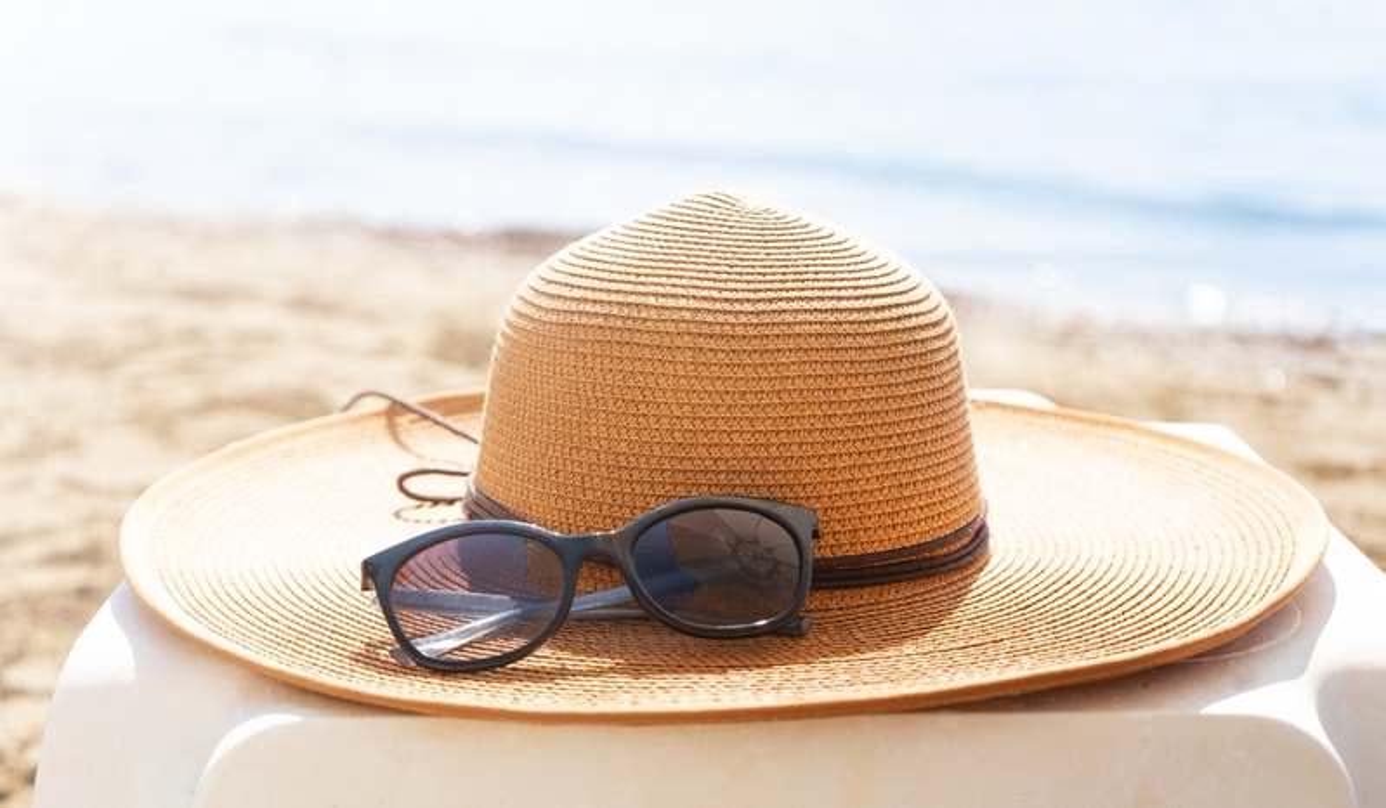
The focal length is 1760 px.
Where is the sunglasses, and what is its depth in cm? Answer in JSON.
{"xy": [542, 569], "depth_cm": 55.8}
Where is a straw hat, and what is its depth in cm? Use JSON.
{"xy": [746, 420], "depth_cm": 57.3}
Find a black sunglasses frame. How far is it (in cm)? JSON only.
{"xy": [583, 552], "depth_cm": 54.7}
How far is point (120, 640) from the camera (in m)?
0.571
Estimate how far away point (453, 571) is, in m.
0.577
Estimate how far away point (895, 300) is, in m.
0.595
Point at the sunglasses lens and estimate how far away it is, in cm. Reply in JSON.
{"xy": [477, 595], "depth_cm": 57.0}
